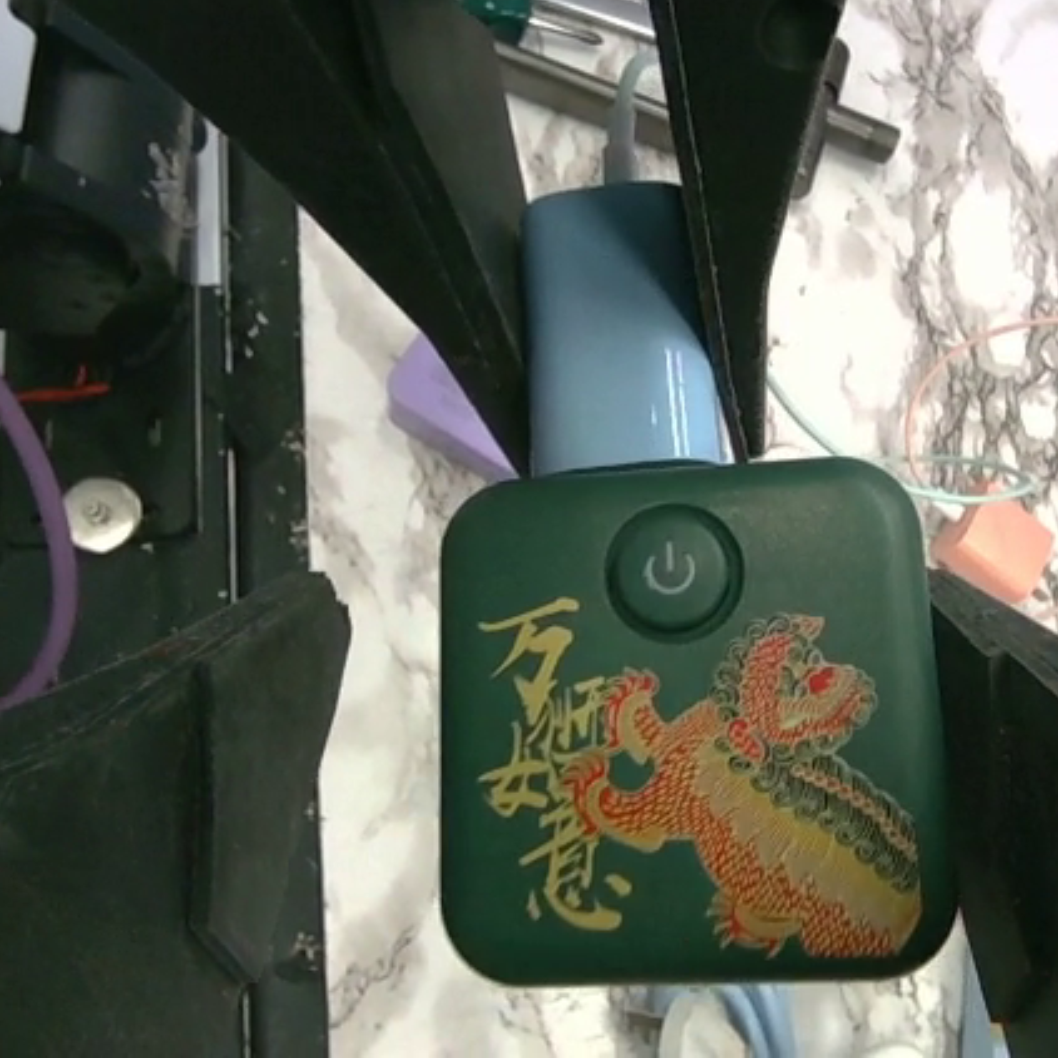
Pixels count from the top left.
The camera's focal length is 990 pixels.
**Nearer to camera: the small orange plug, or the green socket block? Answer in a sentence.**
The closer one is the green socket block.

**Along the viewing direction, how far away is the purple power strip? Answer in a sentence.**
The depth is 40.2 centimeters.

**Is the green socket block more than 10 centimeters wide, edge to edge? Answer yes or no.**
no

